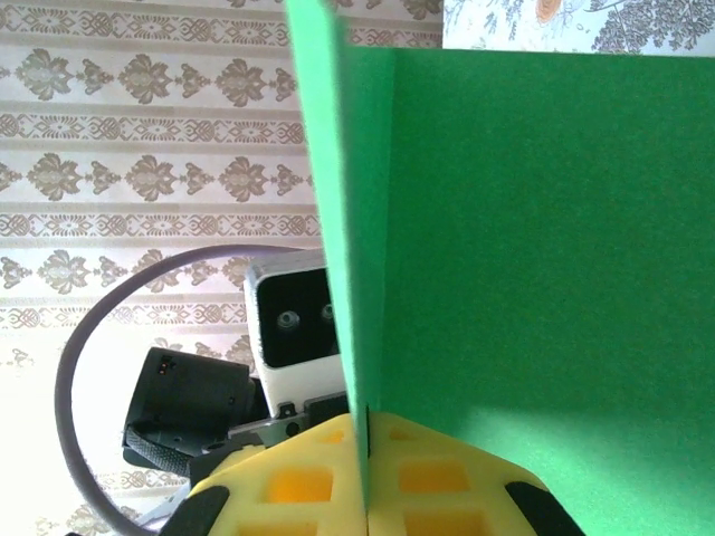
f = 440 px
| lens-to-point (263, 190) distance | 26.2 inches. |
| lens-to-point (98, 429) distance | 27.0 inches. |
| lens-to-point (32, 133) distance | 24.0 inches. |
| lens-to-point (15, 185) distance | 24.3 inches. |
